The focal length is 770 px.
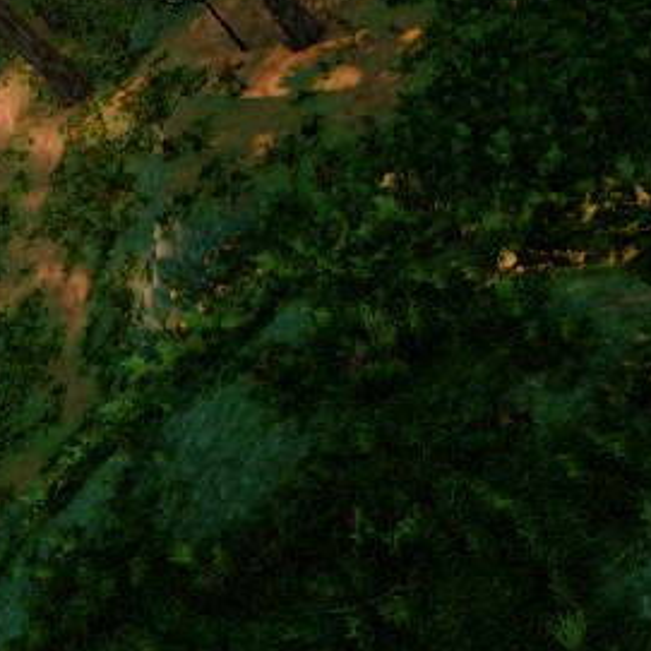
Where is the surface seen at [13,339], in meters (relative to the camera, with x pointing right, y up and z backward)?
(-8.23, -0.50, -22.28)

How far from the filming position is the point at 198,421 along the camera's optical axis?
6.65 m

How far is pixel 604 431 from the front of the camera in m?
4.25

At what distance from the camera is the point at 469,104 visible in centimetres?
1248

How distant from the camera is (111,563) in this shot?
5.65 meters

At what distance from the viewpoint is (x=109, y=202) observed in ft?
72.7

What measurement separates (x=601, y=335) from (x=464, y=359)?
3.21 ft

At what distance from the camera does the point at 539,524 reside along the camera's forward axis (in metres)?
3.82

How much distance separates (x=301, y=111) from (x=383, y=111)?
223 centimetres

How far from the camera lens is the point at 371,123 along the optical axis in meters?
14.4

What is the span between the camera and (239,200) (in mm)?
15614

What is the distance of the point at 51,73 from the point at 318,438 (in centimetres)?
2447

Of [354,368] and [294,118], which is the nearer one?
[354,368]

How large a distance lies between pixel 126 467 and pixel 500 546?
401 centimetres

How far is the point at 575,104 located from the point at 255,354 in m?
6.56

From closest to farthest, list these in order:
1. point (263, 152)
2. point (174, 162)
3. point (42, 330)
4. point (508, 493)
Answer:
point (508, 493) → point (263, 152) → point (174, 162) → point (42, 330)

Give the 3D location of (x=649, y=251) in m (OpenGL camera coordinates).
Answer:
(2.67, 0.60, -6.03)

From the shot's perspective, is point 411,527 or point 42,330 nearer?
point 411,527

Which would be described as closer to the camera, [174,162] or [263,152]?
[263,152]

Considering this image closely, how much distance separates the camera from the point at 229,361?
7.33 m

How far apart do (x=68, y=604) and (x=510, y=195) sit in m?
6.35

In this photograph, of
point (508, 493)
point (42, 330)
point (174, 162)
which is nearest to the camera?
point (508, 493)

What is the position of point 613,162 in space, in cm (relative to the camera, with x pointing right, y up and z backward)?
(346, 192, -889)
